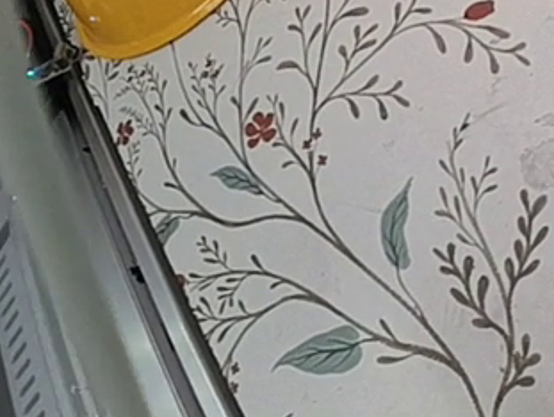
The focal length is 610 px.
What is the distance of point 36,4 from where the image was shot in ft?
1.361

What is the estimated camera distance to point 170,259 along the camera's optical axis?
0.249 meters

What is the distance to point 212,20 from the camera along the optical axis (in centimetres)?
27.8

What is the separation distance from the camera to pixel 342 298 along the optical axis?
192 mm

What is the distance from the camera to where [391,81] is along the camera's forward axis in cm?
20.4

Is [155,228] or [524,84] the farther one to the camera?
[155,228]

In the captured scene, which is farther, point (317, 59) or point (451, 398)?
point (317, 59)

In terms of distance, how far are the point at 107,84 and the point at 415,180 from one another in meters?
0.201

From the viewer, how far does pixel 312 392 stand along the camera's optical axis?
0.615 ft

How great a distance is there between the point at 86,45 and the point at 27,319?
167mm

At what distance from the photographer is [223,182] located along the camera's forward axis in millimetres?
241

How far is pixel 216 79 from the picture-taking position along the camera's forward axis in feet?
0.865

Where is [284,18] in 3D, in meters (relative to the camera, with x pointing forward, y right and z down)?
(0.248, 0.004, -0.080)

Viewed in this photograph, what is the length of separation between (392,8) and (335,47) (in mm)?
27

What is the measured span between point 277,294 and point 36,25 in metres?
0.298

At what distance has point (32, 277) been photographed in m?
0.312

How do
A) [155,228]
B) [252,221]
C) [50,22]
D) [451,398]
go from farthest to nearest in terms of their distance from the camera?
[50,22] > [155,228] > [252,221] > [451,398]

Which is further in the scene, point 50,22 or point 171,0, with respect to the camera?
point 50,22

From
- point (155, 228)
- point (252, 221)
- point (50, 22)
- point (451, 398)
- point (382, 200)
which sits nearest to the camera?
point (451, 398)

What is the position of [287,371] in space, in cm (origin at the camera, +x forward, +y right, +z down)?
(19.7, 0.4, 5.4)

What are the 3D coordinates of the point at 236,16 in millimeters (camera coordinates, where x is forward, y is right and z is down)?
(268, -18, -87)

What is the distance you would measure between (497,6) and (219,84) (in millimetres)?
125

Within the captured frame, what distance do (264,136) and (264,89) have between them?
0.021 meters
